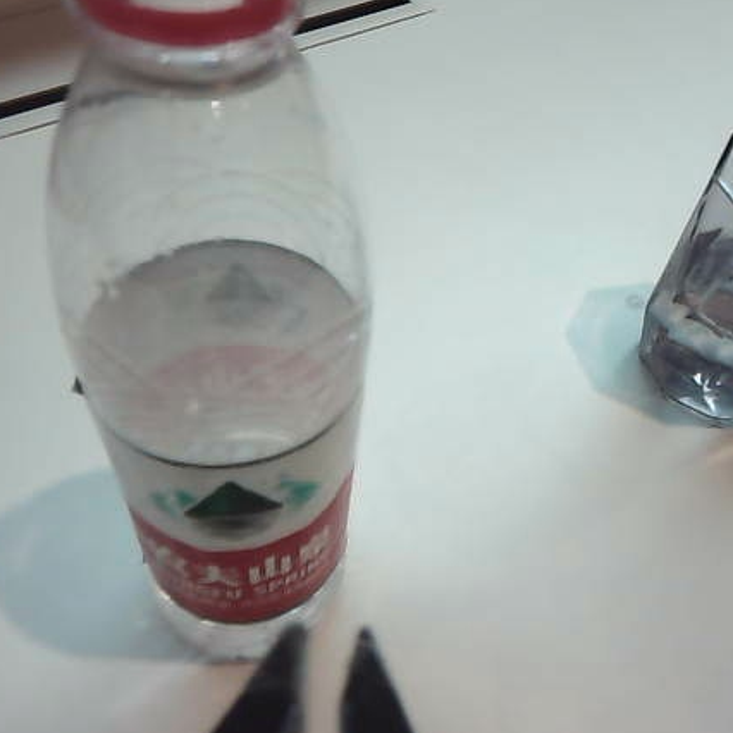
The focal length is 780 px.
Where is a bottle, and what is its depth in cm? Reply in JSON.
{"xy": [197, 286], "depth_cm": 13.4}
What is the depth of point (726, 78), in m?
0.523
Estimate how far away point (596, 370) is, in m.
0.350
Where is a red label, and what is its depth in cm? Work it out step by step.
Location: (224, 585)
Edge pixels: (151, 572), (345, 540)
Size in the image = sqrt((345 - 151)^2 + (572 - 540)^2) = 197 px
Actual size: about 5.4 cm
Depth = focal length * actual size / size in the image = 780 * 5.4 / 197 = 21.4 cm
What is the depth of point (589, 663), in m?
0.267
